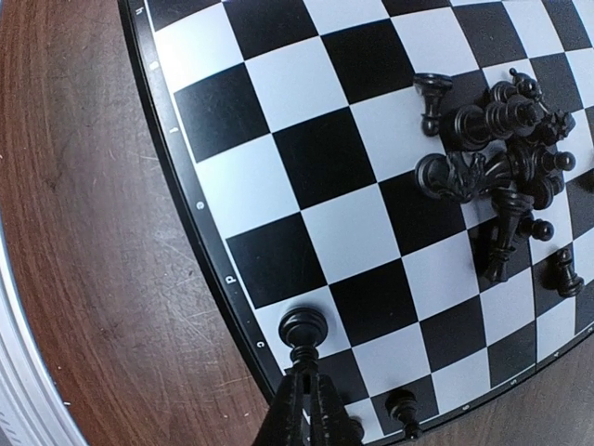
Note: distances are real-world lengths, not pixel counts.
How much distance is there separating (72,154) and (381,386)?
193 mm

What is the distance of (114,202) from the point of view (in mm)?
135

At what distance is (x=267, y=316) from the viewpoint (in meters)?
0.125

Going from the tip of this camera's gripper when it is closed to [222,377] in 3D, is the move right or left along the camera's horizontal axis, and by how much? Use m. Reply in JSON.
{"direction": "left", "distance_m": 0.043}

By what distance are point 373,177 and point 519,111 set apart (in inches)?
2.34

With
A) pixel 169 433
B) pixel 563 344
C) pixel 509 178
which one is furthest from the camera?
pixel 169 433

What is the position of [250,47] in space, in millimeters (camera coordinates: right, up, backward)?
(-20, 68, -111)

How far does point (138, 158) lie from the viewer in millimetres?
133

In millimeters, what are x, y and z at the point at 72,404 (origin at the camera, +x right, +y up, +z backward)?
(-160, -129, -154)

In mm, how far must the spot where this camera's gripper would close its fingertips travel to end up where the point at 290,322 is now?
32

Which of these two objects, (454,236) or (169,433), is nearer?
(454,236)

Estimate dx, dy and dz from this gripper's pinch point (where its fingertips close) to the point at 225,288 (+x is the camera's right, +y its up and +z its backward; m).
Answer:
(-0.033, 0.027, -0.032)

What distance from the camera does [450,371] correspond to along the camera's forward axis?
0.131 metres

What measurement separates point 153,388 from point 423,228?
166 mm

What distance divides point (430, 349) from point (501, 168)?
0.085 meters

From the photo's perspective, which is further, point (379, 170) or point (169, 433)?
point (169, 433)

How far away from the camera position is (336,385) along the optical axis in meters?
0.131

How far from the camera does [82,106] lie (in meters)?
0.129

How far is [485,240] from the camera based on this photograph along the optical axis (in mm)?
121

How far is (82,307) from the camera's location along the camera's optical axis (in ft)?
0.470

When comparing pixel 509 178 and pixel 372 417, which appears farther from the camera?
pixel 372 417

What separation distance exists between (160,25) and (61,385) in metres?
0.226

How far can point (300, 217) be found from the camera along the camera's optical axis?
12.0 cm

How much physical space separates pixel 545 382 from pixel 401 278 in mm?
158

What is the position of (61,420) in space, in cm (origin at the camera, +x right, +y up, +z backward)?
(-18.2, -15.1, -15.6)

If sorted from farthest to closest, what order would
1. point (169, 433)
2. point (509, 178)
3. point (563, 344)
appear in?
point (169, 433) → point (563, 344) → point (509, 178)

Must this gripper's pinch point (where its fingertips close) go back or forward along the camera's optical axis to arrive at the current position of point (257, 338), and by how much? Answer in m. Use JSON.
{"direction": "forward", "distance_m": 0.035}
